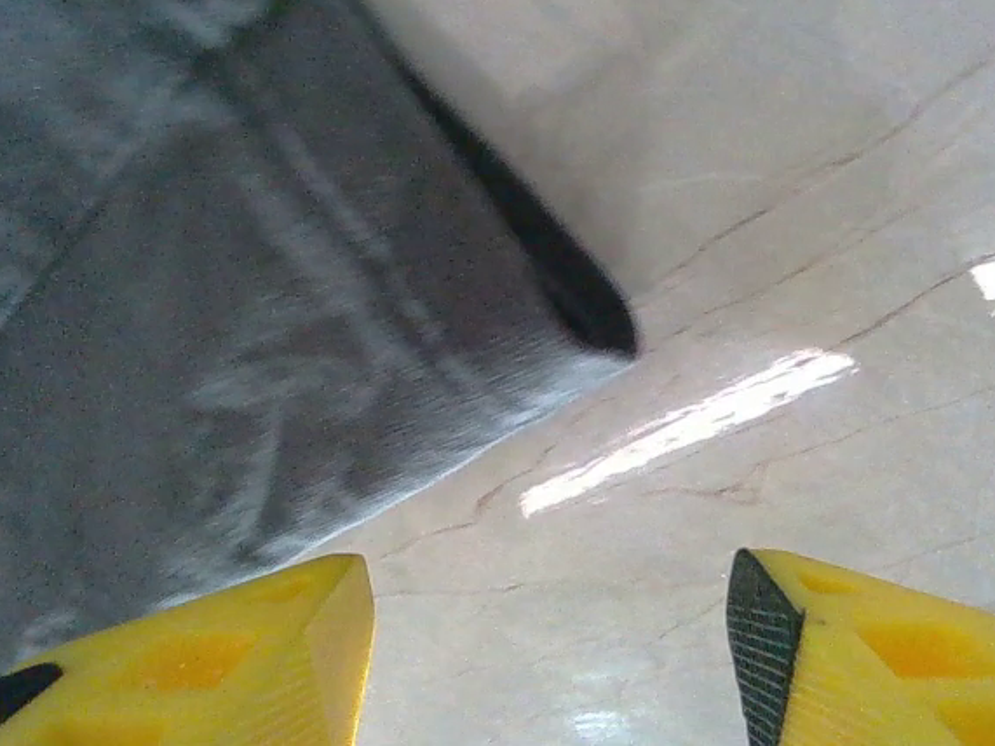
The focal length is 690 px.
Which horizontal and vertical shift centers the end effector on the grey cloth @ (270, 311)? [inches]
left 2.0, then up 0.8

What's the forward offset of the grey cloth from the fingertips along the tool axis? [inches]
1.8

